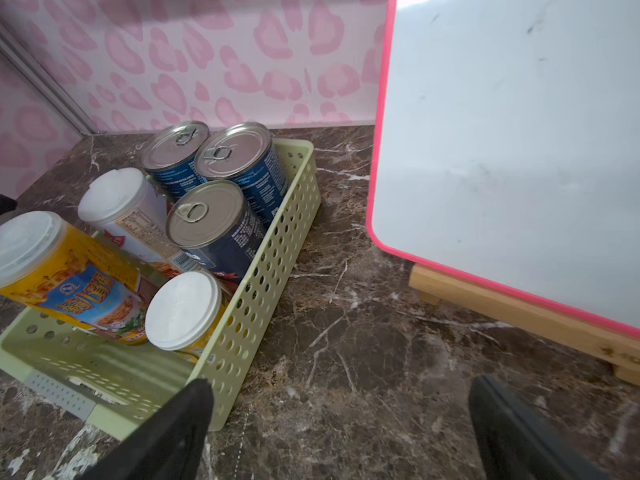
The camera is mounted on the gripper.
How much farther the spot at pixel 315,460 is than the spot at pixel 578,324 from the camera: 45 mm.
Going straight from the spot at pixel 627,176 to the spot at pixel 578,324 covers 94 mm.
From the lens, the spot at pixel 595,287 is about 171 mm away.
The estimated depth of the spot at pixel 608,428 from the camera is 185 mm.
